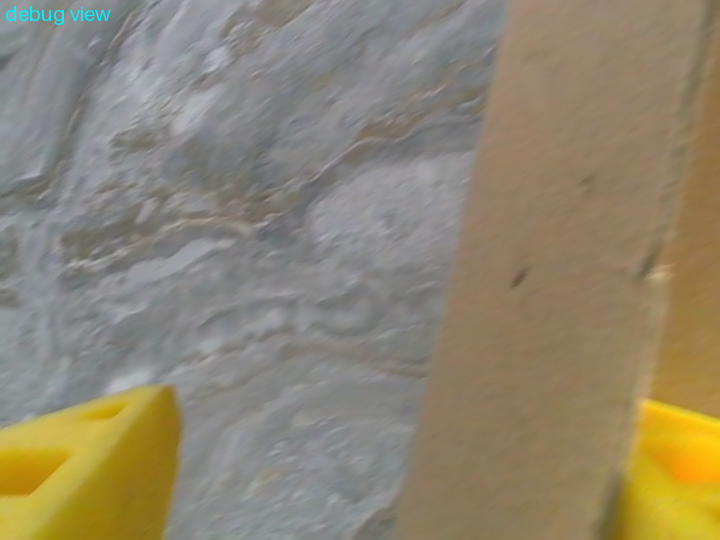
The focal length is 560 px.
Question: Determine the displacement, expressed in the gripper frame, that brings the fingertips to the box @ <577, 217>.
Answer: Right by 30 millimetres, up by 38 millimetres, back by 2 millimetres.

